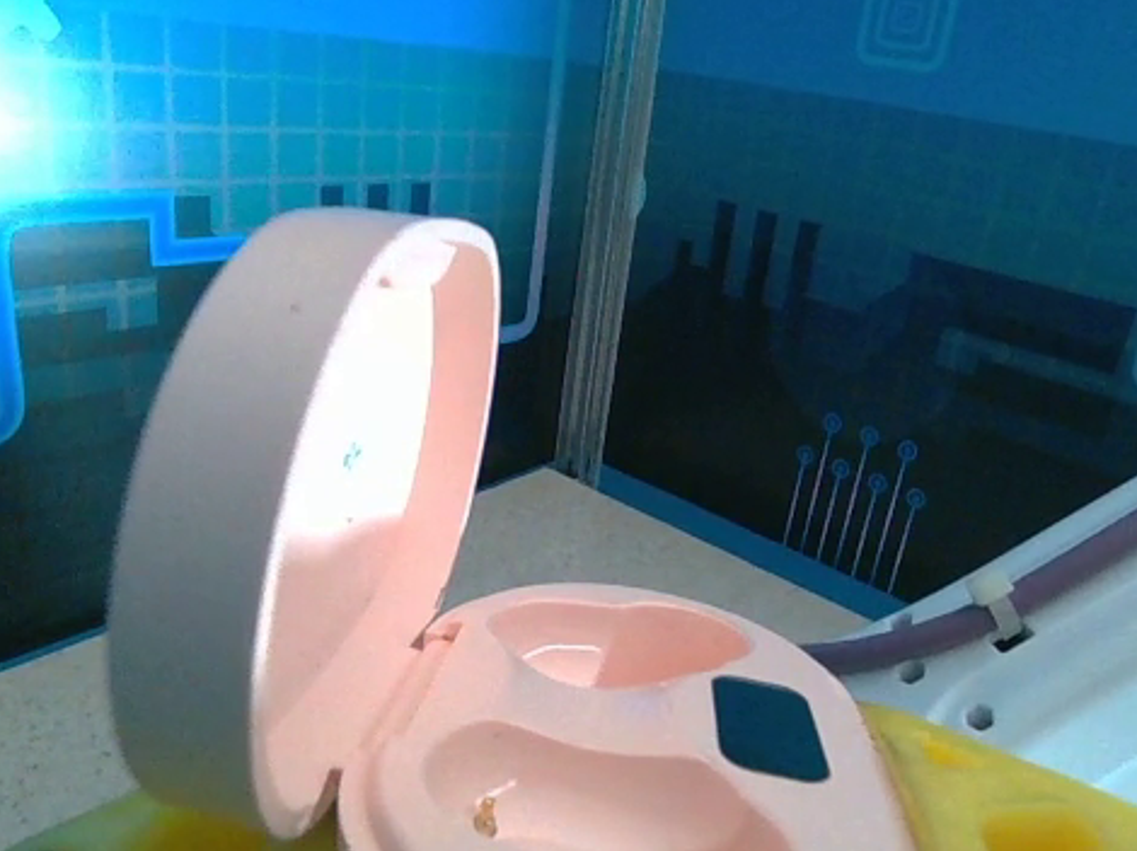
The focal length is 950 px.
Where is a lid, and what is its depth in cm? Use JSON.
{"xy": [342, 554], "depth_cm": 7.8}
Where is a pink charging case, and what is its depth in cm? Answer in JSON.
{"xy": [596, 789], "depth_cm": 6.6}
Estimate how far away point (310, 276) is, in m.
0.055
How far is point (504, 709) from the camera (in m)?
0.069
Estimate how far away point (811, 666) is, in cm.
8.4
